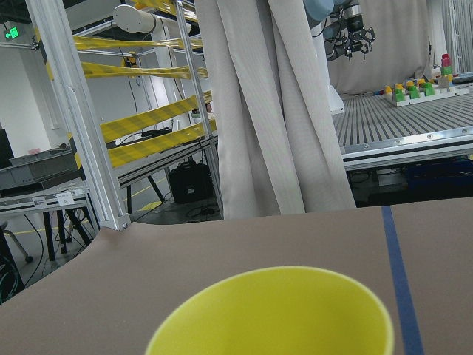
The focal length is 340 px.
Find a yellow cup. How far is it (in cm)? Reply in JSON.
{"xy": [284, 310], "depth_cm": 15.6}
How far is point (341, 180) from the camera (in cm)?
92.8
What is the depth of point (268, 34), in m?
0.922
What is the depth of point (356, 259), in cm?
31.1
